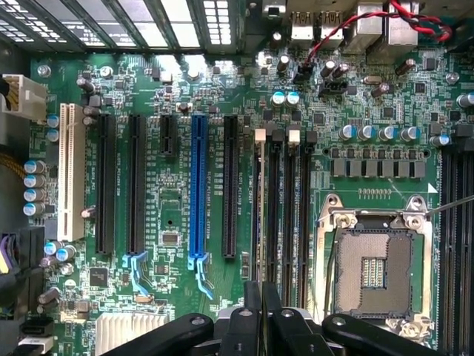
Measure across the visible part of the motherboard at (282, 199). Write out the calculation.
Real size ≈ 27.1 cm
Opposite edges: (25, 206), (440, 196)
Size in the image = √((440 - 25)² + (206 - 196)²) = 415 px
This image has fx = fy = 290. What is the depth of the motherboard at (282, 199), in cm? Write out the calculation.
Depth = focal length · real size / size in the image = 290 · 27.1 / 415 = 18.9 cm
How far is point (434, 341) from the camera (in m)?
0.191
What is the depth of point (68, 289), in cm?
19.4
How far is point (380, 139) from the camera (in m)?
0.192
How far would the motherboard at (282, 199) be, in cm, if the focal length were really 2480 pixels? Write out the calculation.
Depth = focal length · real size / size in the image = 2480 · 27.1 / 415 = 161.9 cm
